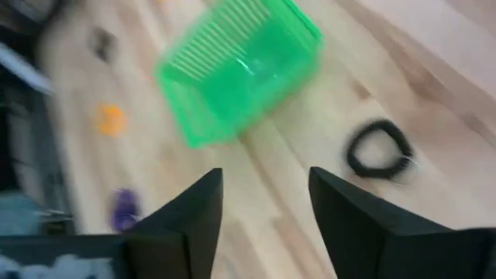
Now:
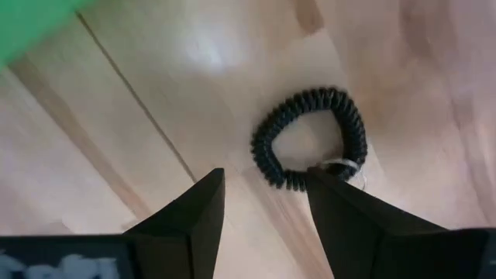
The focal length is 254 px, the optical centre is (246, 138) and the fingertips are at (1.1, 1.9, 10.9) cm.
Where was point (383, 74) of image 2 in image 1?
[410, 111]
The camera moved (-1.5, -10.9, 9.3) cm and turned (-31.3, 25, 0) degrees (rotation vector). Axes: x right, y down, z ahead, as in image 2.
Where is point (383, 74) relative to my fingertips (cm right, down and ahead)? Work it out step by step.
Same point in image 1: (410, 111)
Lens distortion: small
Without the rotation = (410, 111) rotated by (31.3, -25, 0) degrees = (298, -37)
Shift in y = -37 - 74 = -111 px
Pixels from centre = -37 - 138 = -175 px
Depth = (focal length · move down - pixels from centre · move ahead) / shift = (254 · (-10.9) - (-175) · 9.3) / (-111) = (-2768.6 - (-1627.5)) / (-111) = -1141.1 / (-111) = 10.3 cm
Right of the camera = (x - centre x) · depth / focal length = (383 - 246) · 10.3 / 254 = 5.6 cm
Down from the camera = (y - centre y) · depth / focal length = (74 - 138) · 10.3 / 254 = -2.6 cm
From the fingertips = (right, down, depth) - fingertips = (5.6, -2.6, 10.3) - (1.1, 1.9, 10.9) = (4.5, -4.5, -0.6) cm
Between the fingers? no
